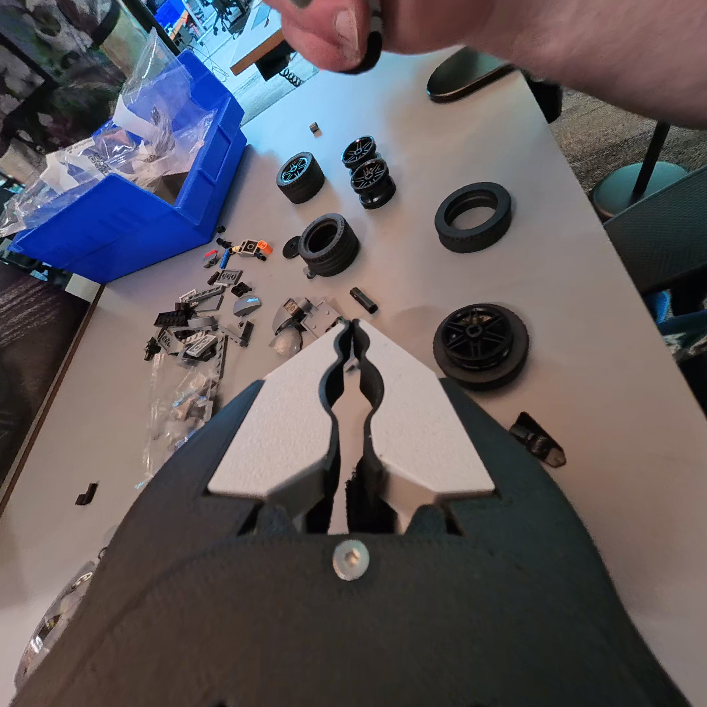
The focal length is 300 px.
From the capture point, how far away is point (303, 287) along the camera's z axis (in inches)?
9.50

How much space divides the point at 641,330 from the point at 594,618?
12.9cm

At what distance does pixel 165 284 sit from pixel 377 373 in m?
0.369

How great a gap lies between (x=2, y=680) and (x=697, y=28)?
1.975 ft

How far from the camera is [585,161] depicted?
1.041 m

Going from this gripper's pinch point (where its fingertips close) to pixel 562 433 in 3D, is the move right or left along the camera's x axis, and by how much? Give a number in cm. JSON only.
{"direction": "right", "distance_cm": 8.8}

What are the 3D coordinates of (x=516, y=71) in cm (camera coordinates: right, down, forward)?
(12.5, -21.7, 22.8)

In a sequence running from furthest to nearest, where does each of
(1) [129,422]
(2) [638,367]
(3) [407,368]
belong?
(1) [129,422]
(2) [638,367]
(3) [407,368]

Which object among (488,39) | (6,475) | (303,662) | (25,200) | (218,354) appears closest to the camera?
(303,662)

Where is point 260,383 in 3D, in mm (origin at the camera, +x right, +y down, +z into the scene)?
(-29, 10, 93)

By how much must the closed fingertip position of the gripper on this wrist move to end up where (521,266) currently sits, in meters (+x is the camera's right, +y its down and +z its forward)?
(0.092, -0.032, 0.011)

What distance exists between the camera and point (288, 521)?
5.8 cm

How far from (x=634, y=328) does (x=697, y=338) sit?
3.93 inches

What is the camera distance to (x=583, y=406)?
0.126m

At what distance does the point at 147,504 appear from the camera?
0.061 m

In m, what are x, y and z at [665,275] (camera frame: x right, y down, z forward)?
(0.263, -0.066, 0.250)

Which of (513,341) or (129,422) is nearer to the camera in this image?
(513,341)

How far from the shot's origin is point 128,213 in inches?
12.22

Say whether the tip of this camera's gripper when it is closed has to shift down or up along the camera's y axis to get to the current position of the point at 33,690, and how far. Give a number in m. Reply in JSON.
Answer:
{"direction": "down", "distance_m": 0.061}

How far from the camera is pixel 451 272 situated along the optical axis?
0.182m

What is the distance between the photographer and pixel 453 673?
0.126 feet

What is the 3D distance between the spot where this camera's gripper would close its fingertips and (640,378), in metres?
0.124

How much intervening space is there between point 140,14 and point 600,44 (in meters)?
1.448

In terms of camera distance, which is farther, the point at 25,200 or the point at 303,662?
the point at 25,200

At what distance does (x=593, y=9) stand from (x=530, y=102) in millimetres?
52

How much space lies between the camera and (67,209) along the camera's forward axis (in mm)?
308

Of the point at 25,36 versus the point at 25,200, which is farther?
the point at 25,36
